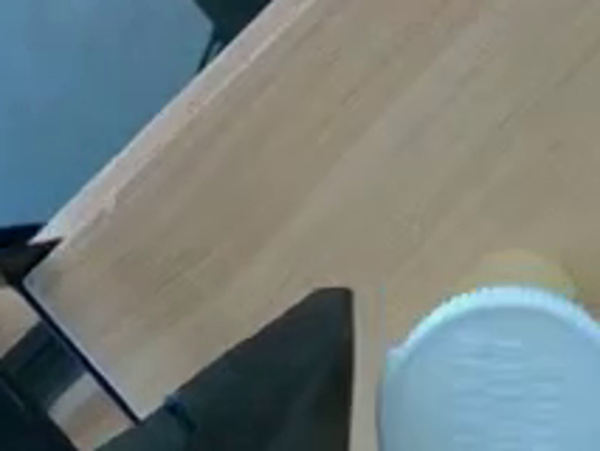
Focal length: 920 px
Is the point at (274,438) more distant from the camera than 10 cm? No
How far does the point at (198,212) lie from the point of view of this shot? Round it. 16 cm
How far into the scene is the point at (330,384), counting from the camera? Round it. 9 cm
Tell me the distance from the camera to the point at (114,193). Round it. 16 cm
